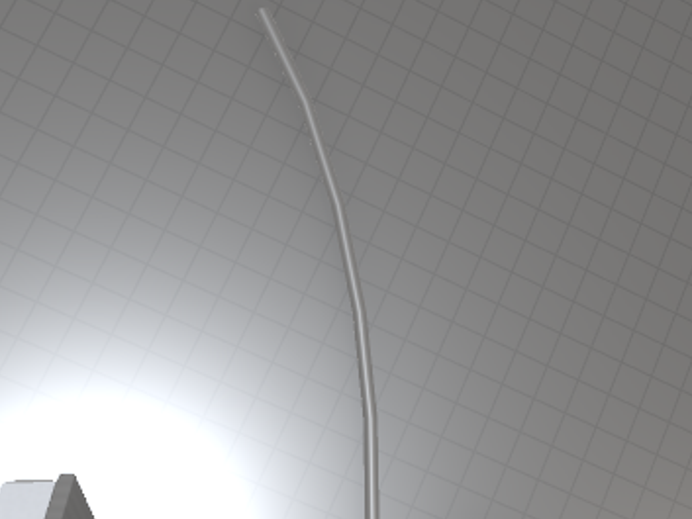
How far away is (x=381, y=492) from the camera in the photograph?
384mm

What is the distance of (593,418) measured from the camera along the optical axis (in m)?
0.396

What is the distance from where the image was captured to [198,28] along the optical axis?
1.297 feet

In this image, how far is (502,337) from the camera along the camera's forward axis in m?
0.396

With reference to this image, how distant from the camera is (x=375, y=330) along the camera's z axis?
390mm

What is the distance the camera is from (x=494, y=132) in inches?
15.92

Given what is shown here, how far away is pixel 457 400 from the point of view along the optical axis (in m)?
0.391

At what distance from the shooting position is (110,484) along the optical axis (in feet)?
1.228
